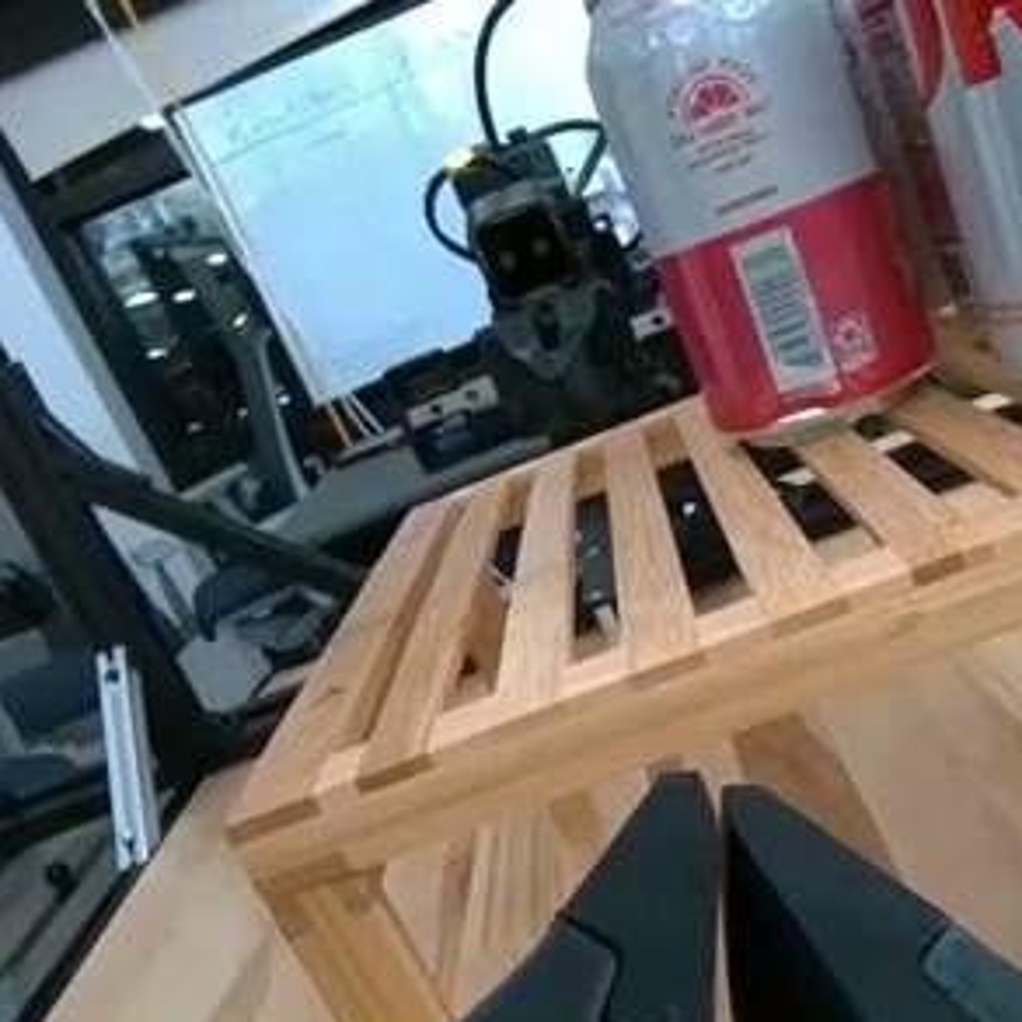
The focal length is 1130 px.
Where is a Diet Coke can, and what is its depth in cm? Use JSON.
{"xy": [716, 71], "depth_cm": 26.6}
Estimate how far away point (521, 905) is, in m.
0.48
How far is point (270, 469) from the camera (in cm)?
325.3
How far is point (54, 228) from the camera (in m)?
3.62
